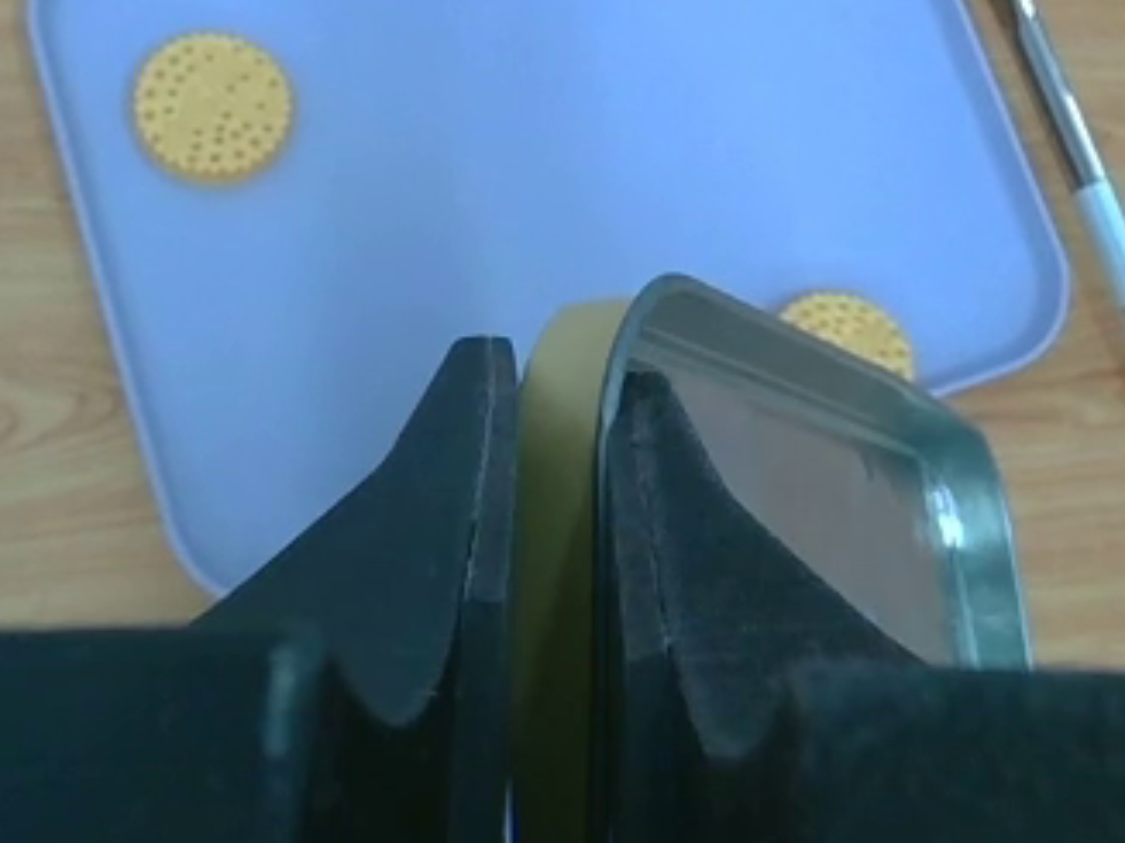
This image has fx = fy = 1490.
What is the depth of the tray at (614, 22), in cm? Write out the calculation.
True span ≈ 31.0 cm
Opposite edges: (95, 271), (971, 31)
Apparent span = √((971 - 95)² + (271 - 31)²) = 908 px
Depth = focal length × true span / apparent span = 1490 × 31.0 / 908 = 50.9 cm
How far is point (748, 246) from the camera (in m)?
0.49
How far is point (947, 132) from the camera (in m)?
0.52
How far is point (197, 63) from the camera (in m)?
0.46
